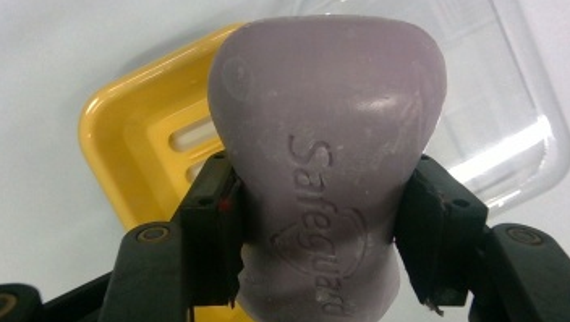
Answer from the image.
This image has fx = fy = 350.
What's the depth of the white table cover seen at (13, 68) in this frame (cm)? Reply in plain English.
The z-distance from the camera to the white table cover seen at (13, 68) is 16.1 centimetres.
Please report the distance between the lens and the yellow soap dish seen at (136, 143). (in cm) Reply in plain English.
The distance from the camera to the yellow soap dish seen at (136, 143) is 15.5 centimetres.
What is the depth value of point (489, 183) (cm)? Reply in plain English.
From the lens, point (489, 183) is about 17.4 centimetres away.
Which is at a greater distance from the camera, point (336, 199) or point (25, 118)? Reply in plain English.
Comparing point (25, 118) and point (336, 199), the more distant object is point (25, 118).
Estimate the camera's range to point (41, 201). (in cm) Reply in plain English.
The distance between the lens and point (41, 201) is 17.0 centimetres.
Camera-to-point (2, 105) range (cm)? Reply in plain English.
The z-distance from the camera to point (2, 105) is 16.3 centimetres.
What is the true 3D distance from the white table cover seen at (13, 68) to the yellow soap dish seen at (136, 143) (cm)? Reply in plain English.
The segment joining the white table cover seen at (13, 68) and the yellow soap dish seen at (136, 143) has a length of 7.0 centimetres.
